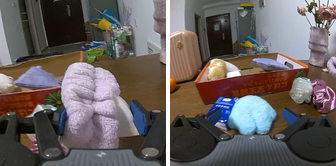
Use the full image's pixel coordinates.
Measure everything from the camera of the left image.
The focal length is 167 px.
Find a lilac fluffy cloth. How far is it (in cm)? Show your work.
Location: (90, 99)
Opposite edges: (63, 105), (117, 106)
Span in pixels = sqrt((117 - 63)^2 + (106 - 105)^2) = 54 px
True span: about 4.0 cm
Depth = focal length * true span / span in pixels = 167 * 4.0 / 54 = 12.4 cm
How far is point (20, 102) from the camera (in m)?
0.274
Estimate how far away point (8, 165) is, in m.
0.043
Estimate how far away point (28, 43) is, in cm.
360.6
